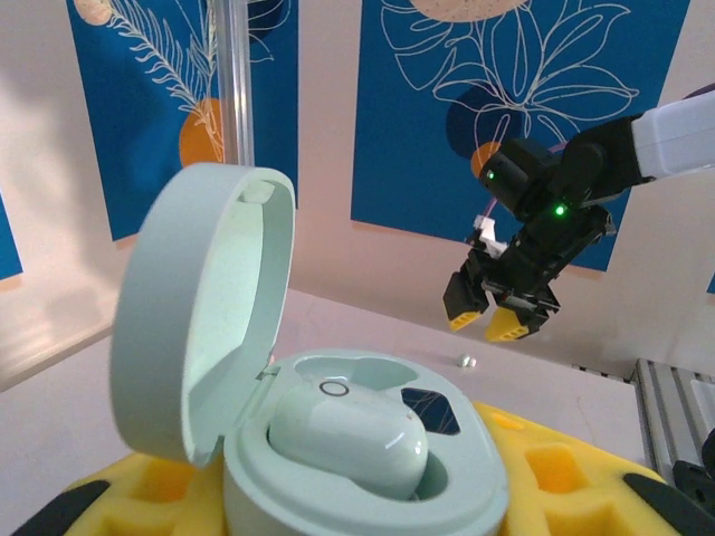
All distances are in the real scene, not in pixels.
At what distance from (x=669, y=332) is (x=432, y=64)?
52.1 centimetres

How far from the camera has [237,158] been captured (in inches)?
32.16

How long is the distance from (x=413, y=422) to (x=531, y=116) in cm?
64.2

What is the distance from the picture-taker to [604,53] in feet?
1.809

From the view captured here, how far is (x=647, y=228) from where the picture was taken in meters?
0.596

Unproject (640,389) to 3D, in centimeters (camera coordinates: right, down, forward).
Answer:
(39.1, 16.8, 60.1)

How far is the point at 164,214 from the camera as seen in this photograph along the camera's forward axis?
0.054 m

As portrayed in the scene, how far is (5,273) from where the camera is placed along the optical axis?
1.708 ft

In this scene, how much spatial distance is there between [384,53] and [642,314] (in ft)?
1.795

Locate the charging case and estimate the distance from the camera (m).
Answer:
[369,497], 0.052 m

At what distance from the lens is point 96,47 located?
0.562 m

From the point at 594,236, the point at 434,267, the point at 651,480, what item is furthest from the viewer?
the point at 434,267

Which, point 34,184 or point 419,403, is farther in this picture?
point 34,184

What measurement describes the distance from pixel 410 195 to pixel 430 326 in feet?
0.792

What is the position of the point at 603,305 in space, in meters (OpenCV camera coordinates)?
(0.370, 0.057, 0.656)

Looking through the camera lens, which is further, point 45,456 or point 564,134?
point 564,134

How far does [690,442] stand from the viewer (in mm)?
508

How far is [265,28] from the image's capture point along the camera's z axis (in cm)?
73.4
